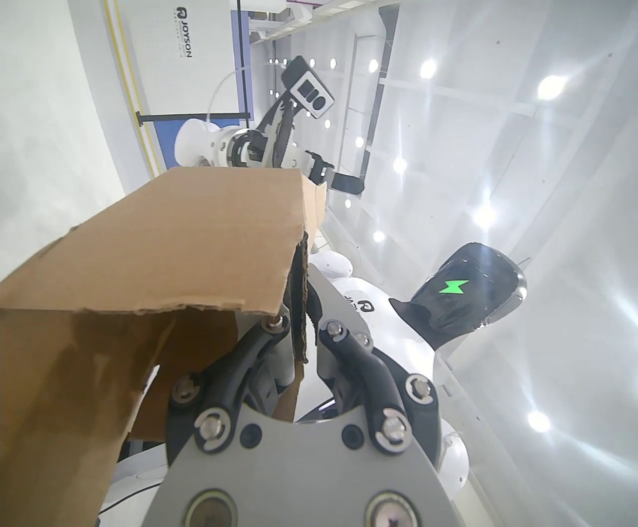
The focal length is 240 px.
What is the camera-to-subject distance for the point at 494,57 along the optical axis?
304.5cm

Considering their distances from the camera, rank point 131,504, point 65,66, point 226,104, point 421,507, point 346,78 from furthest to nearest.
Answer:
1. point 346,78
2. point 226,104
3. point 131,504
4. point 65,66
5. point 421,507

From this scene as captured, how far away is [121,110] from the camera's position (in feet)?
6.989

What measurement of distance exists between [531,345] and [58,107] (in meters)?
4.912

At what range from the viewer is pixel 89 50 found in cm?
173.0

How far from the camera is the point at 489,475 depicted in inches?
145.86

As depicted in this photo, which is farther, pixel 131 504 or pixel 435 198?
pixel 435 198

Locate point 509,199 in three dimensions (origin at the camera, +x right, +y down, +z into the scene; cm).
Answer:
(312.3, -105.0, 349.5)

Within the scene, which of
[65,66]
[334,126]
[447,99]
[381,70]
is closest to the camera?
[65,66]

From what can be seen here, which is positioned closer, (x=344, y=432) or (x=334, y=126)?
(x=344, y=432)

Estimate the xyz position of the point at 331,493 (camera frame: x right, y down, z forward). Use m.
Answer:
(0.006, 0.048, 0.048)

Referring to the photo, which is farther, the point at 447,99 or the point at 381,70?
the point at 381,70

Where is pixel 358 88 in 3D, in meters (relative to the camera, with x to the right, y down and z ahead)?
(1.187, -3.973, 5.135)

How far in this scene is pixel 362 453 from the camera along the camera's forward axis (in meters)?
0.055

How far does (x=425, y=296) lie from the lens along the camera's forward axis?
56.8 centimetres

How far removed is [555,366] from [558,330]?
49.4 cm

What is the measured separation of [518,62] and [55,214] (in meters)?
4.901

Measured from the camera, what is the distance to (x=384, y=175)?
5195 mm

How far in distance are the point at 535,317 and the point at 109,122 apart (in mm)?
5514

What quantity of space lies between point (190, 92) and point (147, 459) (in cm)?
303.8

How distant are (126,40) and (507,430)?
22.693 ft

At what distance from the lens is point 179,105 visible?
2414mm

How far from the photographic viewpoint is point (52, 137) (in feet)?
1.164
